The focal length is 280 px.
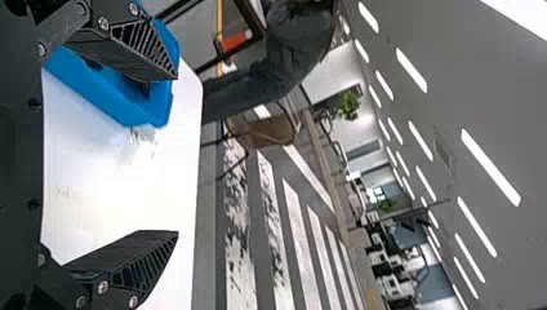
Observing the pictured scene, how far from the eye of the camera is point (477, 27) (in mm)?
2882

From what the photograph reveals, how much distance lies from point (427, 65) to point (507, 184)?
2.156 m

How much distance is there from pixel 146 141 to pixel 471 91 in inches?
161.95

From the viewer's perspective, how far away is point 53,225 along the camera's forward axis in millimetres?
347

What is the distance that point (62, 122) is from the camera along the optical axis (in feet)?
1.357

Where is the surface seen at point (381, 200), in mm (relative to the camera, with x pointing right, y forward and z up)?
(3796, 10279, -1732)

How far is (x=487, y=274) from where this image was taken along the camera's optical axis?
635.5 centimetres

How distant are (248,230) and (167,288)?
203.4 cm

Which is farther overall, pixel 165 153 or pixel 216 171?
pixel 216 171

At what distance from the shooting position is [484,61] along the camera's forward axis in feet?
9.862

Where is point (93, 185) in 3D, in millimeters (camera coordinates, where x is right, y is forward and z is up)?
(-277, 418, -48)

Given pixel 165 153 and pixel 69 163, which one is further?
pixel 165 153

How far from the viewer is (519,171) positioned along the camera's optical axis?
128.07 inches

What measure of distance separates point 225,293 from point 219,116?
1143 mm

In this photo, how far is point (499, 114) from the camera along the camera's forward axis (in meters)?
3.129

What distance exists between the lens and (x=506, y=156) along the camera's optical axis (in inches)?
133.90

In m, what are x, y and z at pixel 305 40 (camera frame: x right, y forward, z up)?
(0.144, 1.478, 0.598)

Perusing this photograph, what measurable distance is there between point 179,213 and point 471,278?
31.486 feet

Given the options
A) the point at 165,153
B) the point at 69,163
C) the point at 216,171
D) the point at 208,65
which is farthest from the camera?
the point at 216,171

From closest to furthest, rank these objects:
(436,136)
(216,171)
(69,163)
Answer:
(69,163), (216,171), (436,136)

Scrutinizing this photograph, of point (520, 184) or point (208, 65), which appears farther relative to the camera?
point (520, 184)

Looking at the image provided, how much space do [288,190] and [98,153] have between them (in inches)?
144.37

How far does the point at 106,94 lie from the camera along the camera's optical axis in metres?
0.445
